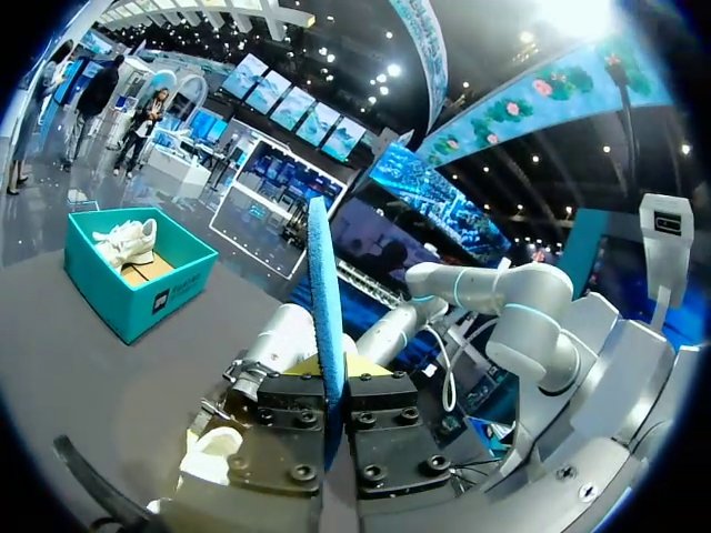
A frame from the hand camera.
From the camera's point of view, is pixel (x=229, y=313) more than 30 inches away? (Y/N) N
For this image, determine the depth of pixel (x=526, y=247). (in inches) Estimated at 215.5 inches.
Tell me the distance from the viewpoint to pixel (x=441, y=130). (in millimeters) 4354 millimeters.
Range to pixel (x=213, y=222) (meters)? Roughly 3.919 meters.
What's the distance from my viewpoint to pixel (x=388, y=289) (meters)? Around 2.508 meters.
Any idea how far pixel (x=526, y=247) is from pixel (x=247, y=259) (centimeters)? Best guess: 718.1 centimeters.
